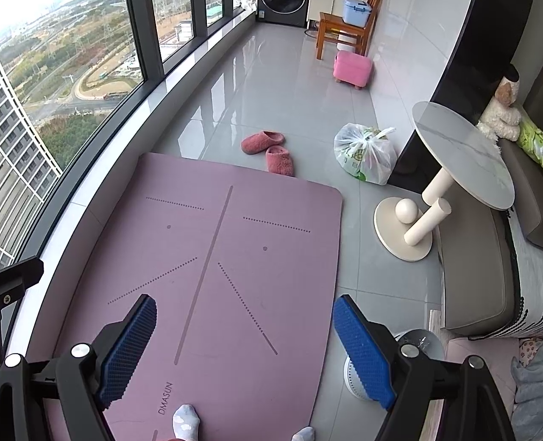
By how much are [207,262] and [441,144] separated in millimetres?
895

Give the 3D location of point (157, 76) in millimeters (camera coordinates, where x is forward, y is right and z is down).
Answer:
(1254, -646, -854)

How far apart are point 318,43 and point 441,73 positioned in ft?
5.239

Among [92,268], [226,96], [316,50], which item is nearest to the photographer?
[92,268]

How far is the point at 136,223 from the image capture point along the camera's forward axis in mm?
981

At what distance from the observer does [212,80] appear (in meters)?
1.631

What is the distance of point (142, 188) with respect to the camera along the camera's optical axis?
3.510 ft

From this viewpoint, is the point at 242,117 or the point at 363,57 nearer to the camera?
the point at 242,117

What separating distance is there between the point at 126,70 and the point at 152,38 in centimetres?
22.8

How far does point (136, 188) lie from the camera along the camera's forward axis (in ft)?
3.506

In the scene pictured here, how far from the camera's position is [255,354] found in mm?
785

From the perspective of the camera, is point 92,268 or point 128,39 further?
point 128,39

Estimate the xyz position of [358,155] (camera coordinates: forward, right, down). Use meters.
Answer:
(1.136, 0.407, -0.299)

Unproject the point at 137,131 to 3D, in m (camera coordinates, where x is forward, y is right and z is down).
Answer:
(1.041, -0.611, -0.423)

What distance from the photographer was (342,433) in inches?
26.02

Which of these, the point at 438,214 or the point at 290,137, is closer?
the point at 438,214

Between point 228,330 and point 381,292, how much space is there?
61.0cm

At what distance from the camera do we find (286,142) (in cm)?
132.8

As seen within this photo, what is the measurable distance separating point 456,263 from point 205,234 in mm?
1037

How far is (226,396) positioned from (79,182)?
995mm

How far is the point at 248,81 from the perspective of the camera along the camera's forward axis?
1.652 metres

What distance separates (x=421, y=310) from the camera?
93.0 centimetres

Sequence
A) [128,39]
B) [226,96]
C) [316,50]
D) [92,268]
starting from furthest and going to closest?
[316,50]
[226,96]
[128,39]
[92,268]
